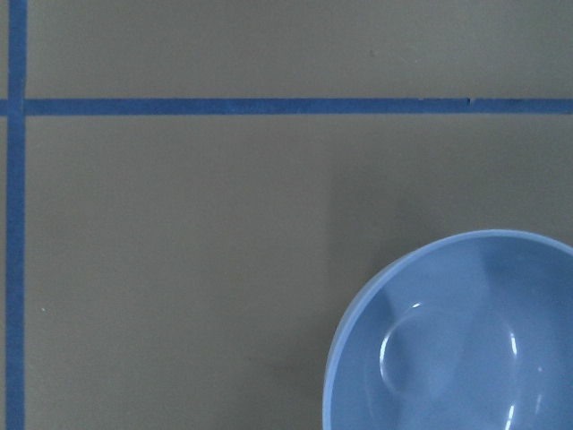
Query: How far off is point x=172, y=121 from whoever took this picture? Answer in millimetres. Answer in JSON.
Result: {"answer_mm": 237}
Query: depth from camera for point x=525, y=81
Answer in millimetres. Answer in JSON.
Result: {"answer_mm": 256}
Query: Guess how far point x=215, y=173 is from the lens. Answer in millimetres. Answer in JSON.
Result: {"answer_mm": 239}
